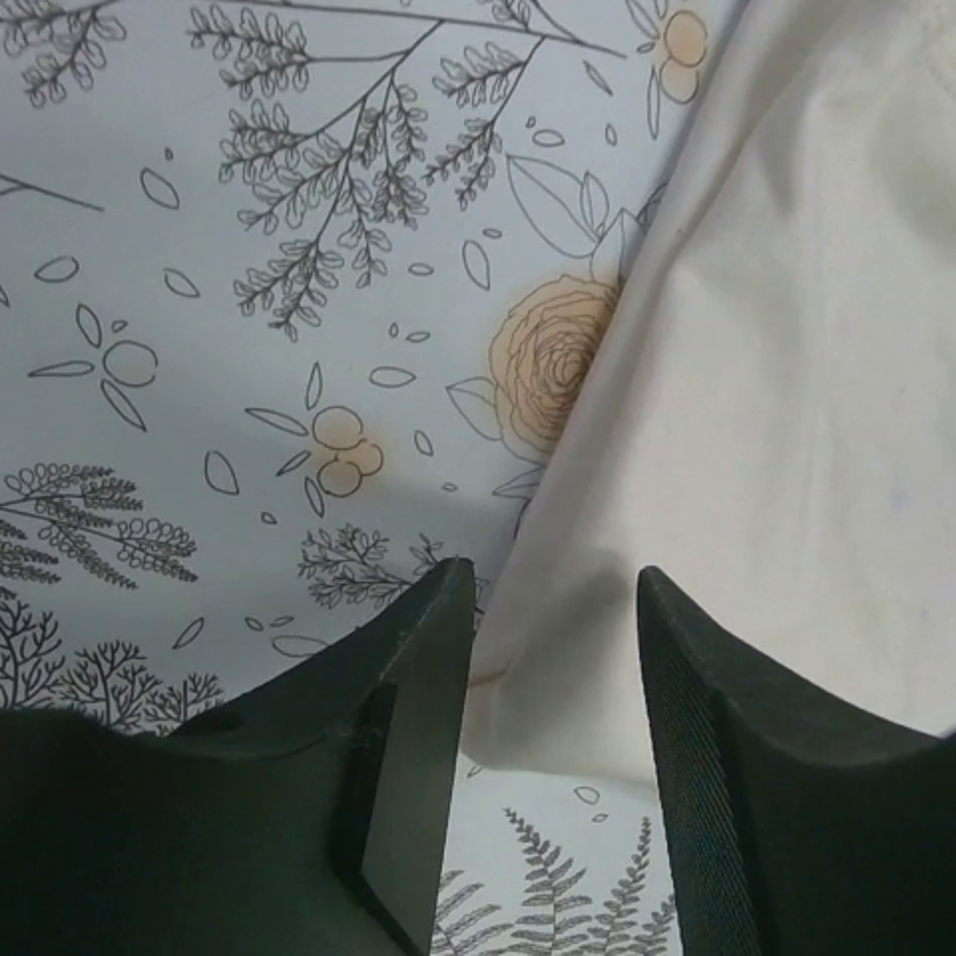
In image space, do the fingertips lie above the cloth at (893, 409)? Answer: no
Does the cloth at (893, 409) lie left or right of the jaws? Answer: right
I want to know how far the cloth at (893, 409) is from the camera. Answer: 21.3 cm
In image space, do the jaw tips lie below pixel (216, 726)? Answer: no
